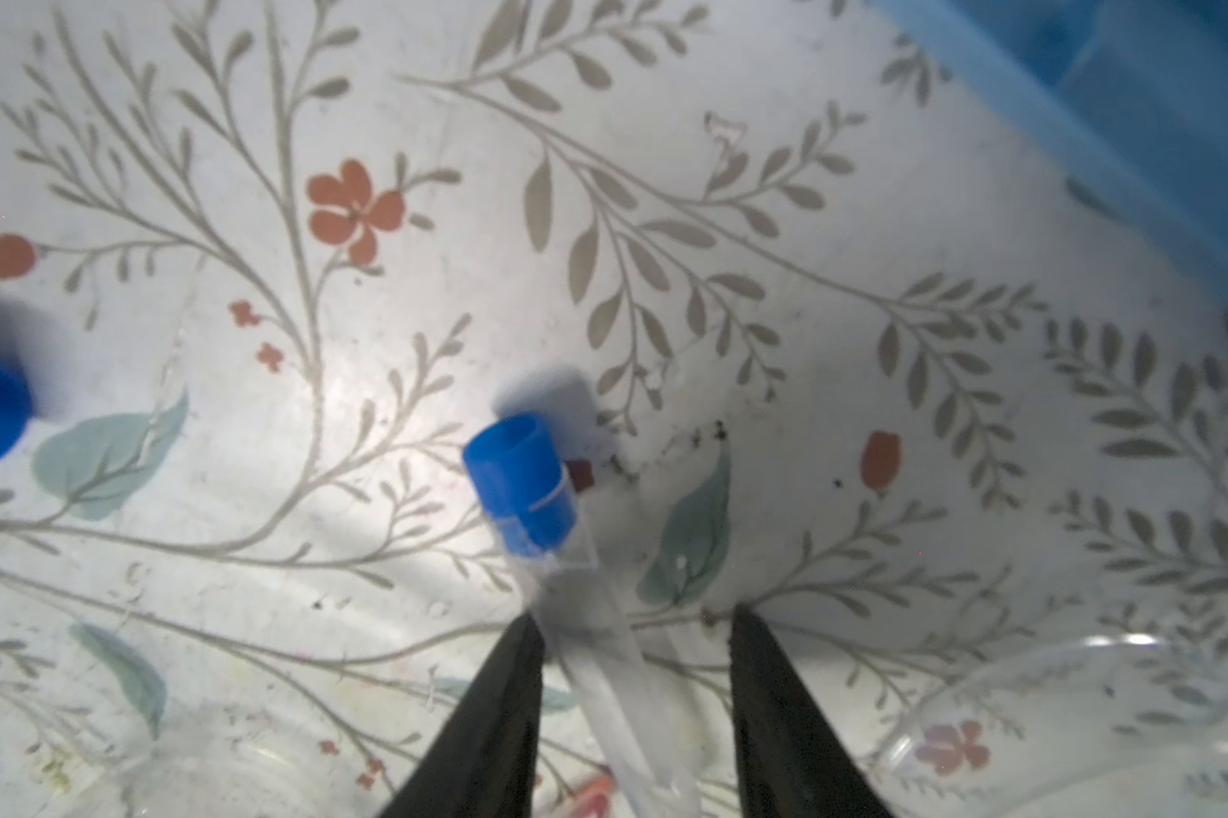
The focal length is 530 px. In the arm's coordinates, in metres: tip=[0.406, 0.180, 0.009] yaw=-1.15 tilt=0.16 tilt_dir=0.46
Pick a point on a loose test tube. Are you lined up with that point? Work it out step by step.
Loose test tube: pixel (565, 586)
Where the gripper would land: (633, 643)
Gap right in the image ≈ -0.011 m
Gap up in the image ≈ 0.016 m
Image right, in the arm's axes = (cos(yaw), sin(yaw)) = (cos(-1.15), sin(-1.15)) = (0.408, -0.913)
Image up, in the arm's axes = (-sin(yaw), cos(yaw)) = (0.913, 0.408)
Move = gap right × image right + gap up × image up = -0.011 × (0.408, -0.913) + 0.016 × (0.913, 0.408) = (0.010, 0.017) m
Target = tip + move = (0.406, 0.180) + (0.010, 0.017) = (0.416, 0.197) m
Distance to move = √(0.010² + 0.017²) = 0.01972 m
Lined up (within 0.02 m)? 0.01972 < 0.02, so yes
